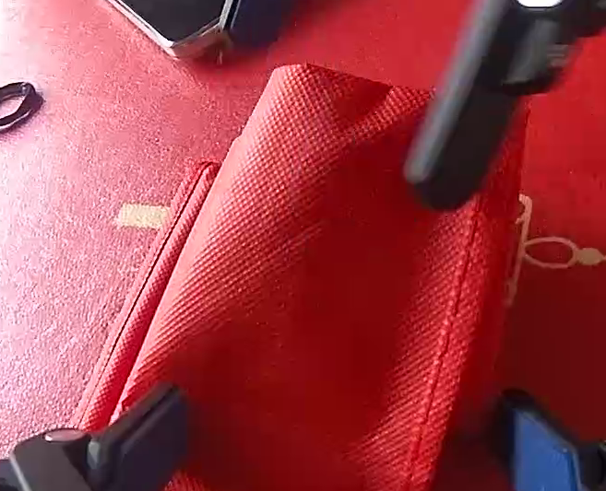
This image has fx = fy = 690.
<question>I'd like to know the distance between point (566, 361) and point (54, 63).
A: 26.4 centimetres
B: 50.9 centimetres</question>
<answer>A: 26.4 centimetres</answer>
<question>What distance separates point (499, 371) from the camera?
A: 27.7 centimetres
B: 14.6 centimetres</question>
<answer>B: 14.6 centimetres</answer>
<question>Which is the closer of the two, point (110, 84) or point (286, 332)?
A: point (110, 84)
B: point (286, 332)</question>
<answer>B: point (286, 332)</answer>
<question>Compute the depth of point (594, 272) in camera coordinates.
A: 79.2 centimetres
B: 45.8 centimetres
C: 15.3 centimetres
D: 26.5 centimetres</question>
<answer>C: 15.3 centimetres</answer>
